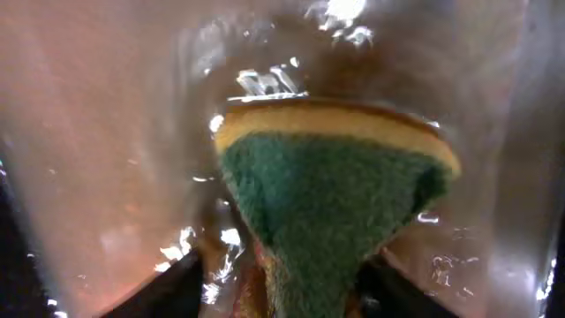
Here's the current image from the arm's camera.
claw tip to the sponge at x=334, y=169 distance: 0.045 metres
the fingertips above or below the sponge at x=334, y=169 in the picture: below
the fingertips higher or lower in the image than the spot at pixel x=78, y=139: lower
